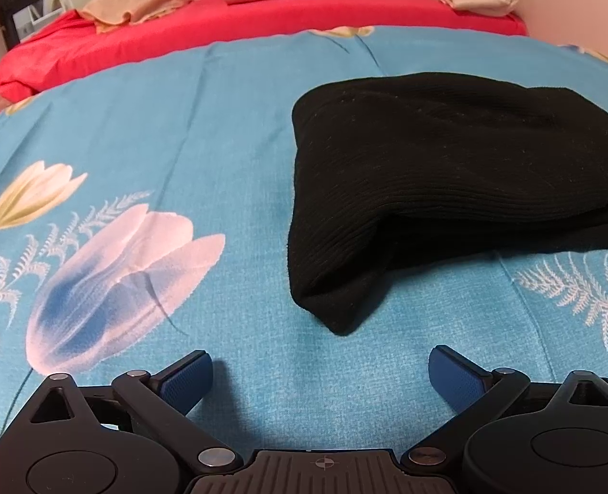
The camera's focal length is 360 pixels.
- For this image, determine the depth of the spot at (318, 72). Measure in inches. Digits only.
= 15.4
- How far away does the beige cloth at (135, 8) sit from the point where this was shot? Measure in inches. Digits only.
= 35.2
- Along the camera's optical axis, how much farther is the spot at (75, 67) than the spot at (534, 400)? Measure in inches. Digits only.
= 27.7
- Locate a blue flowered bedspread with one point.
= (193, 143)
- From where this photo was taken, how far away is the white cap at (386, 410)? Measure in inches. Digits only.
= Can't see any white cap.
